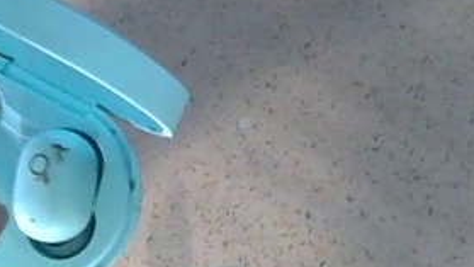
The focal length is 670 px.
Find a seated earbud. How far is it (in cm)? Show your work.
Location: (56, 181)
Edges: (46, 255), (64, 129)
Apparent span = √((64 - 46)² + (255 - 129)²) = 127 px
Real span ≈ 2.5 cm
Distance from the camera = focal length · real span / apparent span = 670 · 2.5 / 127 = 13.2 cm
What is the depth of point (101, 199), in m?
0.13
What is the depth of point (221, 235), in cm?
40.1
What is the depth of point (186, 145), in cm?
43.6
